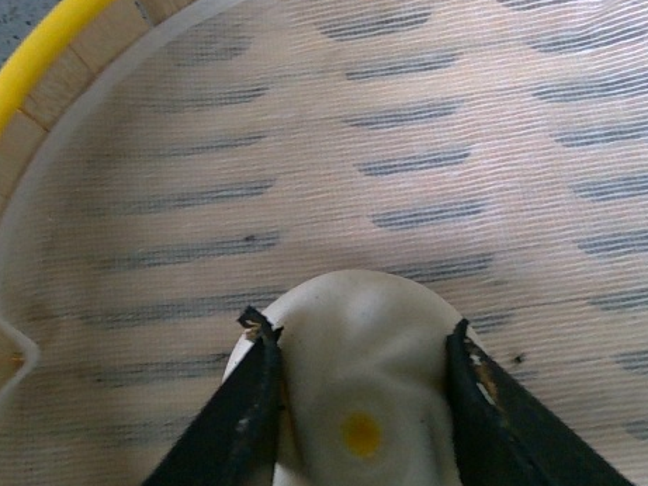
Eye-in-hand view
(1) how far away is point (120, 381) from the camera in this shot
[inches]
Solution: 5.0in or so.
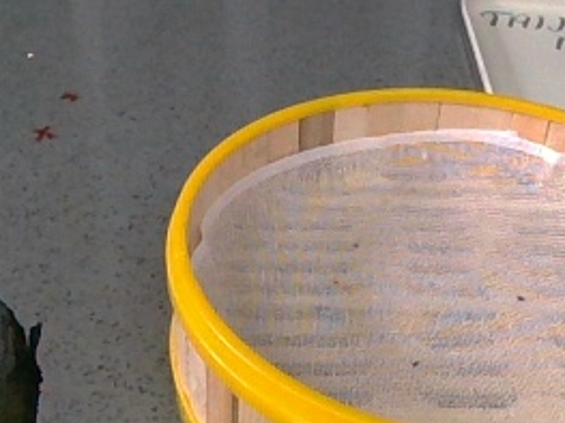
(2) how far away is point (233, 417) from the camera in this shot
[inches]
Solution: 10.6in or so.
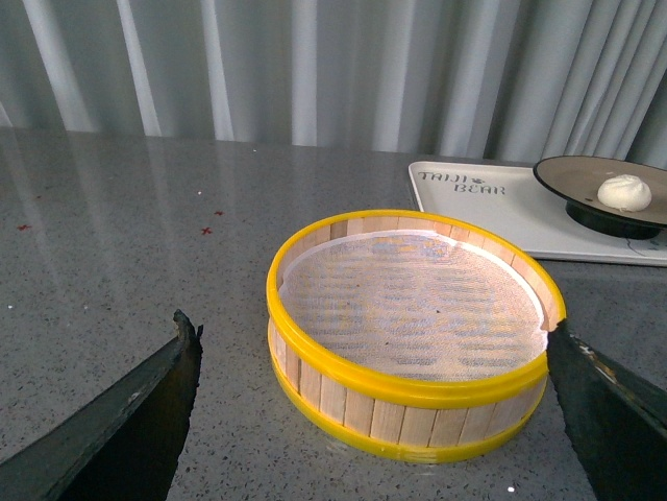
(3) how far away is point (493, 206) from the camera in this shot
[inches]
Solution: 23.2in or so.
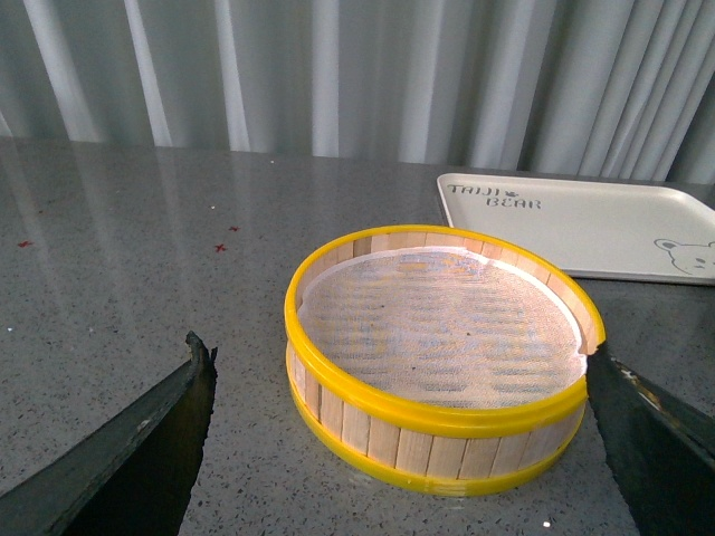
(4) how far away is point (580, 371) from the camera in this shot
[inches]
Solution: 11.3in or so.
